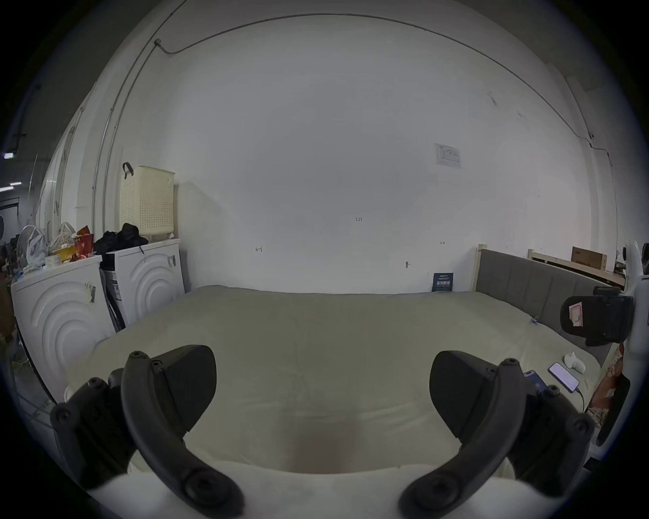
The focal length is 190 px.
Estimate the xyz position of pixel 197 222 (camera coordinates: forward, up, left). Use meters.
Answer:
(1.189, 0.275, 0.932)

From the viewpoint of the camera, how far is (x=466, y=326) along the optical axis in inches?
26.55

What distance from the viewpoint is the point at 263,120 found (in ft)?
3.442

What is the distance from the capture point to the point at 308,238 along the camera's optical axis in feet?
3.896

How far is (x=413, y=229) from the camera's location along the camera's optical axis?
1.161 metres

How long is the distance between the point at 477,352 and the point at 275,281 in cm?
117.1

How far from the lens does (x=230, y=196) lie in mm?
1152

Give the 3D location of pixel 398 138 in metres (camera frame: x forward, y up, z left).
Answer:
(1.056, 0.814, -0.493)

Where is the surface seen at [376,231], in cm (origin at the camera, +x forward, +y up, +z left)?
(116.9, 18.1, -32.6)

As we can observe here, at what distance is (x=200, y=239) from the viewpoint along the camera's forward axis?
1.211 meters

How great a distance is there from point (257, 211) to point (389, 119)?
43.34 inches

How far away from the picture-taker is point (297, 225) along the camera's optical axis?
3.858ft

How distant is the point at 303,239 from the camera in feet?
3.904

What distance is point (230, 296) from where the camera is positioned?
1061mm

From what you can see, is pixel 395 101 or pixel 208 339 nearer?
pixel 208 339

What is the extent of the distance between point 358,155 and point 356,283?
32.51 inches

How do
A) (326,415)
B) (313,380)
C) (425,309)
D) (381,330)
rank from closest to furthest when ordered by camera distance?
1. (326,415)
2. (313,380)
3. (381,330)
4. (425,309)

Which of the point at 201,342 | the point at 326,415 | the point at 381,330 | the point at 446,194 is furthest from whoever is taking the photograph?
the point at 446,194

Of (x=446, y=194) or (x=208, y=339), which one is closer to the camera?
(x=208, y=339)

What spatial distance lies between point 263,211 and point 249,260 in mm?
338

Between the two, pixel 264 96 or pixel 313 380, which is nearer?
pixel 313 380

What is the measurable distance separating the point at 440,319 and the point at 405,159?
992mm

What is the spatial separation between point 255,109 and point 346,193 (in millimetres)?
919
